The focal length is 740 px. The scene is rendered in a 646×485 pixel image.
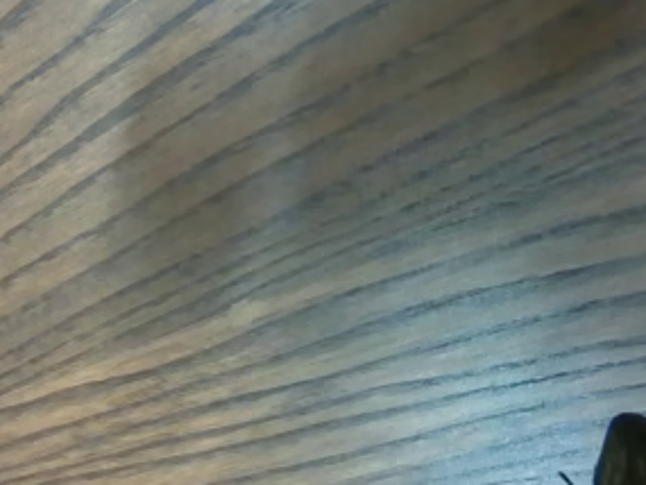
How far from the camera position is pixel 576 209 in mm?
145

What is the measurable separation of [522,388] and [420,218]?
0.044m

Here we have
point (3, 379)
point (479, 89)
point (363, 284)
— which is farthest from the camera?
point (3, 379)

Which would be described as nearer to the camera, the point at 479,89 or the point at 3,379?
the point at 479,89

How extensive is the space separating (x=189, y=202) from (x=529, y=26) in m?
0.077

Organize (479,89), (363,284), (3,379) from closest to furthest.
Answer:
(479,89), (363,284), (3,379)

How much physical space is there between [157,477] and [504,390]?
92mm

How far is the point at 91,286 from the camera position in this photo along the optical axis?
173mm

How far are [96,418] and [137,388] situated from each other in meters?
0.017

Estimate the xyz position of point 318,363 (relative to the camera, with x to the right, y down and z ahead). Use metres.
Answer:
(-0.002, 0.027, 0.171)

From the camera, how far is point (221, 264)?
6.44 inches

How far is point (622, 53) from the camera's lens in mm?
131

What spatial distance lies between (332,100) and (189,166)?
0.034 metres

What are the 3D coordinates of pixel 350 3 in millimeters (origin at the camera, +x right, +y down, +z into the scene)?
(5, -44, 134)

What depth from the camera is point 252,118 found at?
0.147 m

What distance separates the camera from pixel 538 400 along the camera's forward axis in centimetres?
16.5

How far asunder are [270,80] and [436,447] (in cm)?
9.1

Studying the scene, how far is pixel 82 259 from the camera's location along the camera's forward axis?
17.0 centimetres

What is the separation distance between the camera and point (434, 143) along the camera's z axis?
0.472 feet

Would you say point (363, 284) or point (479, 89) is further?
point (363, 284)

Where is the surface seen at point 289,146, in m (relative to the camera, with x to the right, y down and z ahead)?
(-0.007, -0.020, 0.149)

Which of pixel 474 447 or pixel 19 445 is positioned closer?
pixel 474 447

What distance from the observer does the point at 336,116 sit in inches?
5.68
